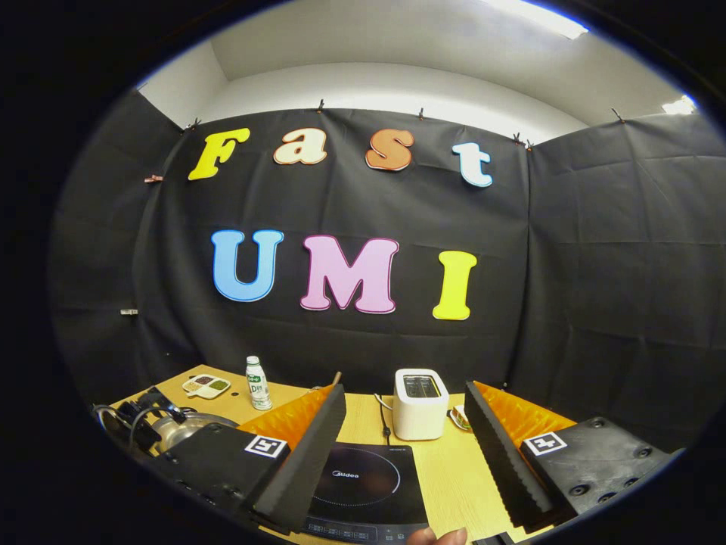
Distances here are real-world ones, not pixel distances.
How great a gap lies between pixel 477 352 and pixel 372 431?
0.62 meters

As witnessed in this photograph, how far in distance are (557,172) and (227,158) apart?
1587mm

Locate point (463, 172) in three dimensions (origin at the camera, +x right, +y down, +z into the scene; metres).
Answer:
(0.445, -0.537, 0.973)

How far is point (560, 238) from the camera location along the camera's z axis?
0.79 metres

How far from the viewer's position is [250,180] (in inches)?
37.06

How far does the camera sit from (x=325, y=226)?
0.96 metres

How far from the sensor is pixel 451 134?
3.277ft

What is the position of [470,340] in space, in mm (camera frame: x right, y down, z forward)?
(444, 328, 919)

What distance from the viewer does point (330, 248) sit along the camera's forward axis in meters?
0.96

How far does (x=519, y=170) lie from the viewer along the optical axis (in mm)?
979

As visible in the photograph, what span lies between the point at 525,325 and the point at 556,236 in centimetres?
48.4

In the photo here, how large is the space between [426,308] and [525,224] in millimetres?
673

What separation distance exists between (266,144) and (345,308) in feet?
3.08

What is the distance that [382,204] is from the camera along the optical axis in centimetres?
96.7

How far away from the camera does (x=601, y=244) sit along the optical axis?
58.2 cm

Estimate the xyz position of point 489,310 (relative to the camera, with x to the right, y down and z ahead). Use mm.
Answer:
(538, 187, 928)

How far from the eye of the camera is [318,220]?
3.172ft

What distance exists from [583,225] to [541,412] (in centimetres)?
104.7
